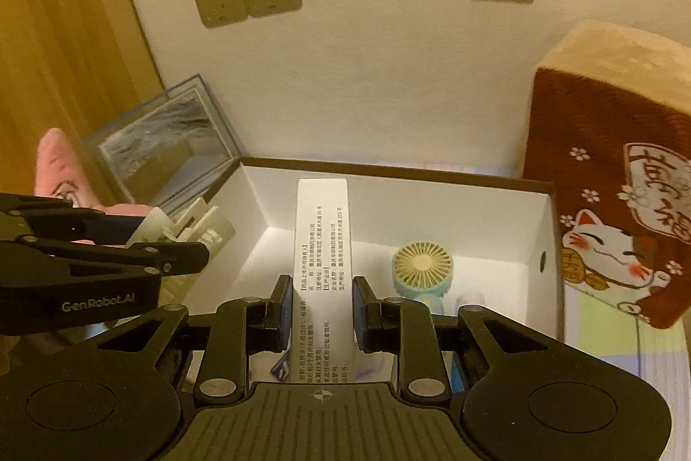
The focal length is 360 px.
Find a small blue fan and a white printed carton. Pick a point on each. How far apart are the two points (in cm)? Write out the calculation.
Small blue fan: at (422, 268), depth ≈ 33.7 cm
White printed carton: at (322, 240), depth ≈ 14.6 cm
Difference across the image ≈ 11.0 cm
Depth difference = 33.7 − 14.6 = 19.1 cm
Total distance = √(difference across the image² + depth difference²) = √(11.0² + 19.1²) = 22.0 cm
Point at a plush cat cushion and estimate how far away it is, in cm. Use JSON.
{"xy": [617, 203], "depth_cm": 22.6}
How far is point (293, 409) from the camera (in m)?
0.05
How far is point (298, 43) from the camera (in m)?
0.46
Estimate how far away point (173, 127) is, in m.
0.52
